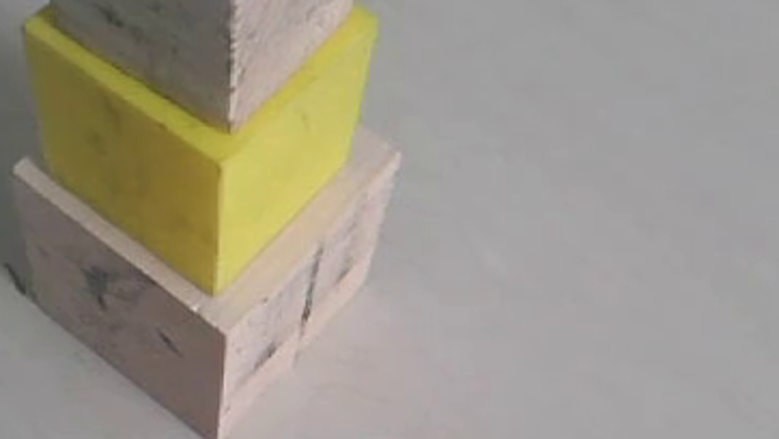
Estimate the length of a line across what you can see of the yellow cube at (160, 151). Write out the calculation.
True size ≈ 8.2 cm
Edge pixels: (44, 152), (350, 150)
Size in pixels = √((350 − 44)² + (152 − 150)²) = 306 px
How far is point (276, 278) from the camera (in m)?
0.285
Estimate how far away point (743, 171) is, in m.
0.431
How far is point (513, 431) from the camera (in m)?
0.353
